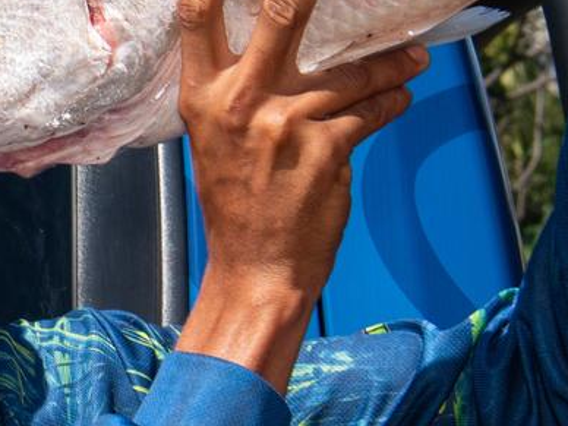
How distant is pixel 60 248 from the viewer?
1883 mm

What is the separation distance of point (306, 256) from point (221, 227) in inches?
2.5

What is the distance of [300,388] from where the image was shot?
5.55 ft

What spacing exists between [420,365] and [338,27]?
0.47 meters

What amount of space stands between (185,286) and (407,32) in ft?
1.83

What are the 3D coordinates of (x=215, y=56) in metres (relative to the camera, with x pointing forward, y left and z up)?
(1.29, 0.05, 0.11)

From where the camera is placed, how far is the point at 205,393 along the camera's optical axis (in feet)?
4.27

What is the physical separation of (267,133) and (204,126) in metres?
0.04

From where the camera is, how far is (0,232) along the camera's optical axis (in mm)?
1936

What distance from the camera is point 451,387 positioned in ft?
5.62

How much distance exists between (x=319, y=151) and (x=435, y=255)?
0.53 metres

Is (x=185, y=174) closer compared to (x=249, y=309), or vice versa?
(x=249, y=309)

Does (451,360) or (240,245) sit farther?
(451,360)

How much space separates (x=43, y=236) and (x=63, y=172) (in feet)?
0.24

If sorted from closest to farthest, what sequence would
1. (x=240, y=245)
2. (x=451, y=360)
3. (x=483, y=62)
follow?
(x=240, y=245), (x=451, y=360), (x=483, y=62)

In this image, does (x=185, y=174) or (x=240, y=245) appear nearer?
(x=240, y=245)

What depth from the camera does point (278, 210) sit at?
132 cm

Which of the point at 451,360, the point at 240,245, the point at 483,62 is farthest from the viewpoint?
the point at 483,62

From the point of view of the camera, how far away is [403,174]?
1833mm

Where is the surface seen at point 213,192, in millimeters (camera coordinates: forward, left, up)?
(1326, 50, 14)

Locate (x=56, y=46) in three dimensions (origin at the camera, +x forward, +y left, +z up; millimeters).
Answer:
(1315, 159, 117)

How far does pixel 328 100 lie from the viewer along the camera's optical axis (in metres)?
1.32

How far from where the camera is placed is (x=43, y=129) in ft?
4.40
